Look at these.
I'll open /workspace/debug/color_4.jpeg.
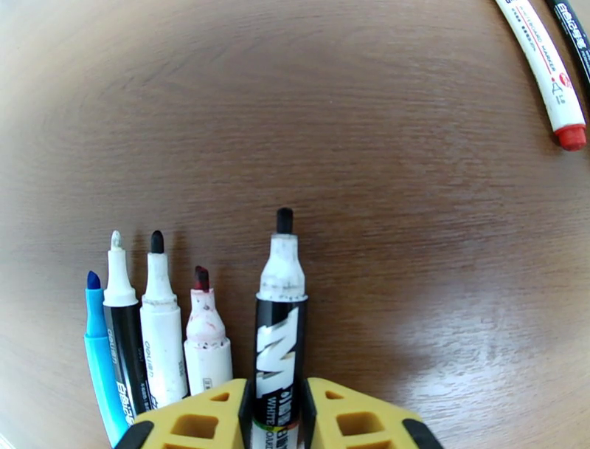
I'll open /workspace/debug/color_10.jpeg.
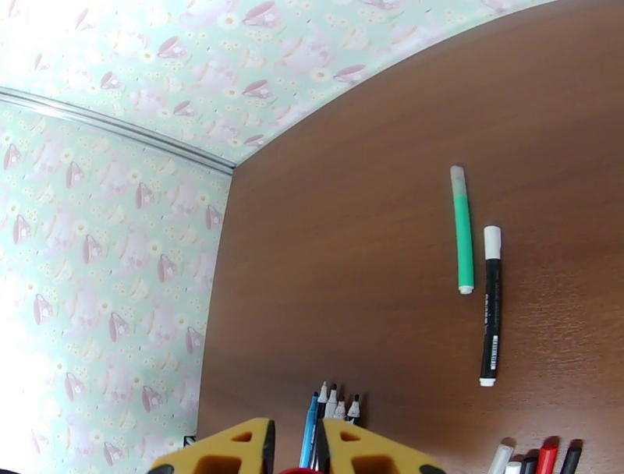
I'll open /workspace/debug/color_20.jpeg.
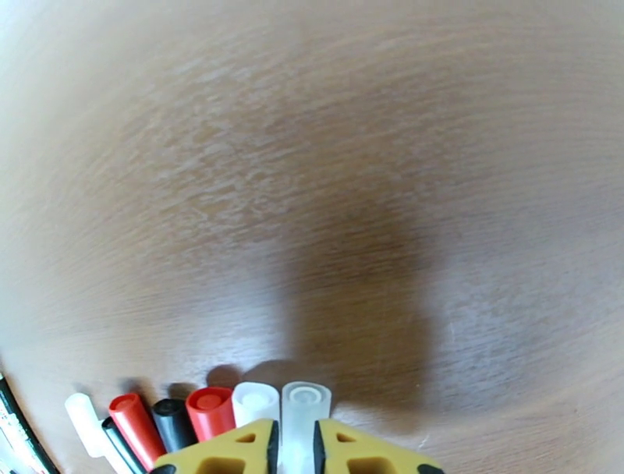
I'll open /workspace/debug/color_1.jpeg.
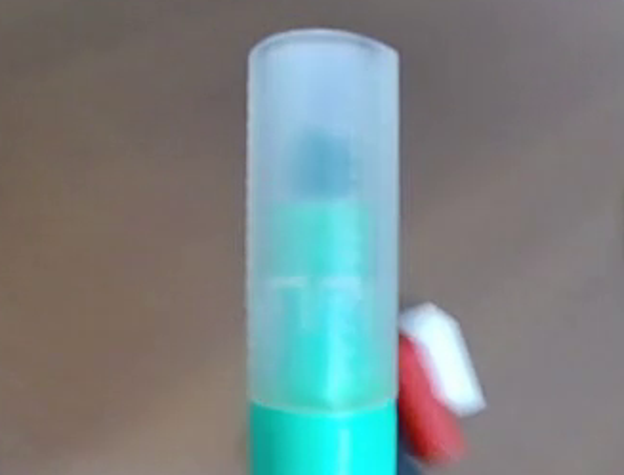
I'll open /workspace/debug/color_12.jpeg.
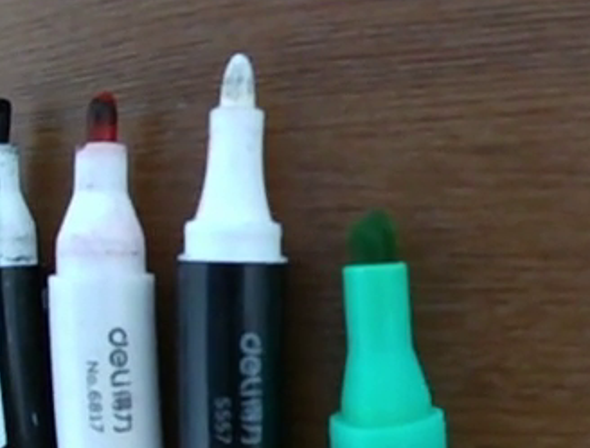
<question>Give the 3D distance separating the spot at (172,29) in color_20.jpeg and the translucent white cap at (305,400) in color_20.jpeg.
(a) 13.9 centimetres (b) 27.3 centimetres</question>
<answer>a</answer>
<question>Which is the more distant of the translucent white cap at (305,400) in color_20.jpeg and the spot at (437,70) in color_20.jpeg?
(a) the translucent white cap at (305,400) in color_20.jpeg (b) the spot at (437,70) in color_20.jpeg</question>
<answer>a</answer>
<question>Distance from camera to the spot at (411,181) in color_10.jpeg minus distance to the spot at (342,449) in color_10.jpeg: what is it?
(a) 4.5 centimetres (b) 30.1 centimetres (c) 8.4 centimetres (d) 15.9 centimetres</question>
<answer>b</answer>
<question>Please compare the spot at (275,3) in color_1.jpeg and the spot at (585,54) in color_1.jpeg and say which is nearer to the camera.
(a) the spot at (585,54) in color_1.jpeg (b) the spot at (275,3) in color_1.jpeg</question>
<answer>b</answer>
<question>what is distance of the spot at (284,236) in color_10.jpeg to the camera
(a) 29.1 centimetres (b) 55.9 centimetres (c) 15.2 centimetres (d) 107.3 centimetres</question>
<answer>b</answer>
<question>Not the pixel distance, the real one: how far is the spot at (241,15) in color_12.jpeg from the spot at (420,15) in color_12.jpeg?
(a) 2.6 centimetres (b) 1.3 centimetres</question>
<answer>a</answer>
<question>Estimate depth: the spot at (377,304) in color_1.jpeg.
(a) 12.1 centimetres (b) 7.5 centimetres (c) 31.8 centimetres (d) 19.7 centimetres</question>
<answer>b</answer>
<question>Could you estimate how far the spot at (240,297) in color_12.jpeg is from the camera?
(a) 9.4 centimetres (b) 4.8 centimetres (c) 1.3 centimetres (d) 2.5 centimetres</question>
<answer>a</answer>
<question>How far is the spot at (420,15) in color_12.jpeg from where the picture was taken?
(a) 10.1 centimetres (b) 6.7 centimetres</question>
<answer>a</answer>
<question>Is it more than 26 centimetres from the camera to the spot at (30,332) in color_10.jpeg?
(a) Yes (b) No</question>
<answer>a</answer>
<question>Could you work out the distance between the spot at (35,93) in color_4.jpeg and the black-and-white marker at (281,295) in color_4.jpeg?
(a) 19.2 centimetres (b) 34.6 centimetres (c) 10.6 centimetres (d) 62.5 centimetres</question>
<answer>a</answer>
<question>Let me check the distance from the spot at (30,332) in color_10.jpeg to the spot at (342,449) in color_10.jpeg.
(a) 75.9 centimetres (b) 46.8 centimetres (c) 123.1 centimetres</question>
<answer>a</answer>
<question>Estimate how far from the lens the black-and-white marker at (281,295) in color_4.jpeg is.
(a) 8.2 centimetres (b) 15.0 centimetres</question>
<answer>a</answer>
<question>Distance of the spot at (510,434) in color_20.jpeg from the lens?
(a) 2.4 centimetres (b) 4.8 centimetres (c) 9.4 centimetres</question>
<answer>c</answer>
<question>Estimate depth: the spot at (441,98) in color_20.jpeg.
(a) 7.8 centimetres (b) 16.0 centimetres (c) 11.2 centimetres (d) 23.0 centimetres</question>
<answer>a</answer>
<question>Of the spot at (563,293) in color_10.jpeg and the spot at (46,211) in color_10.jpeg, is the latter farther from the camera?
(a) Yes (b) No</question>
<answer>a</answer>
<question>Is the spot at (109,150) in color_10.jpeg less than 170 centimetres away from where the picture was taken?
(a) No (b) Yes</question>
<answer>b</answer>
